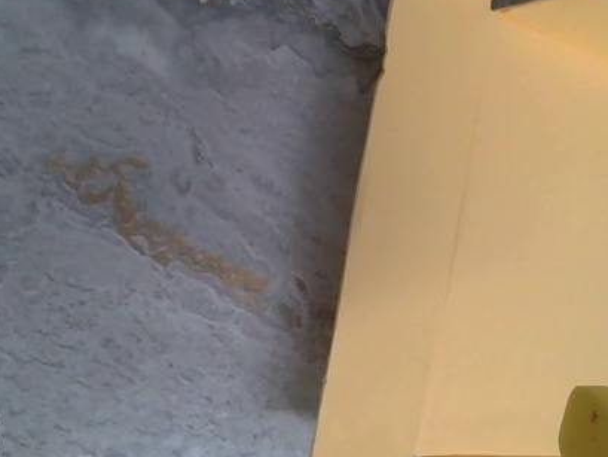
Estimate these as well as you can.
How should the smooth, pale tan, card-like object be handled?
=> Gently, without bending or creasing it
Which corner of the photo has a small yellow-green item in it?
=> The bottom right corner
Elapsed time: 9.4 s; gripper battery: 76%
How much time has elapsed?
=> The elapsed time is 9.4 s.
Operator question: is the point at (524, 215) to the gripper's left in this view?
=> nope
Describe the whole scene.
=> A grey, stone-like surface with a rough texture and a brownish streak fills the left part of the view. A smooth, pale tan object with straight edges covers much of the right. Small parts of a dark item and a yellow-green item show at the right-hand corners.
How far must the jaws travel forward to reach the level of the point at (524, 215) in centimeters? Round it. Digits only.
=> 11
